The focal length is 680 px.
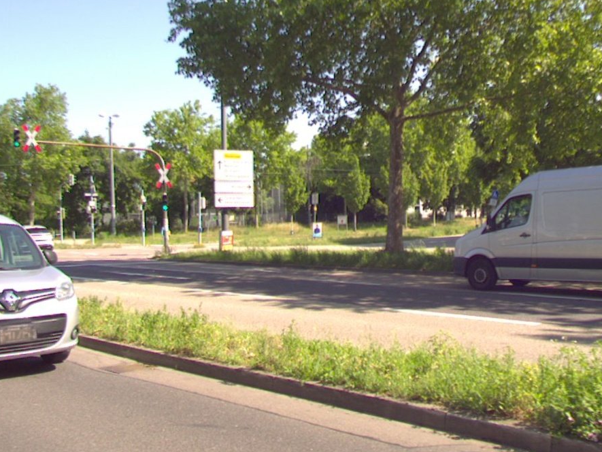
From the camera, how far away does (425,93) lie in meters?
24.6

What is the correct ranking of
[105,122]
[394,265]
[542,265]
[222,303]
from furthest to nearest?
1. [105,122]
2. [394,265]
3. [222,303]
4. [542,265]

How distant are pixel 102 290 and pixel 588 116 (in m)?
15.2

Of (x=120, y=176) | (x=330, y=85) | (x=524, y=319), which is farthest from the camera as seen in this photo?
(x=120, y=176)

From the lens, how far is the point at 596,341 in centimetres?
884

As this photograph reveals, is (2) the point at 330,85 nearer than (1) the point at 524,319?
No

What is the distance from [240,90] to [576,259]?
16.0 metres

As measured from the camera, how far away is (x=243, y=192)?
3276cm

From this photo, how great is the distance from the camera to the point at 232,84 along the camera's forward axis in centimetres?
2389

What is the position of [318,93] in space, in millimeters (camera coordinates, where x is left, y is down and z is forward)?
(-629, -4522, 23787)

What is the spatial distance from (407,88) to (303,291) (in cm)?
971

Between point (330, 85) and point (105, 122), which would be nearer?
point (330, 85)

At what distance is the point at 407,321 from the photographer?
11246 millimetres

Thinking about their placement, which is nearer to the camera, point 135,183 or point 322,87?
point 322,87

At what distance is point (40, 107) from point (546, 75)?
194 ft

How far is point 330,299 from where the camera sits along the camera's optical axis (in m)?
15.2

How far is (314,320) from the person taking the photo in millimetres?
11682

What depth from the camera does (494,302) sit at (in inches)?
550

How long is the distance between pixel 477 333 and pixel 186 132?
2447 inches

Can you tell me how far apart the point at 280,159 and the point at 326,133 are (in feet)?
146

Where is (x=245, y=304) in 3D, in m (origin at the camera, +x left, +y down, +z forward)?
(1.15, 1.61, 14.45)

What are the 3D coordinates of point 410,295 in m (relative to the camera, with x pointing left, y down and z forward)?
(-2.61, 1.59, 15.86)

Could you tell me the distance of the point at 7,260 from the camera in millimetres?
9308
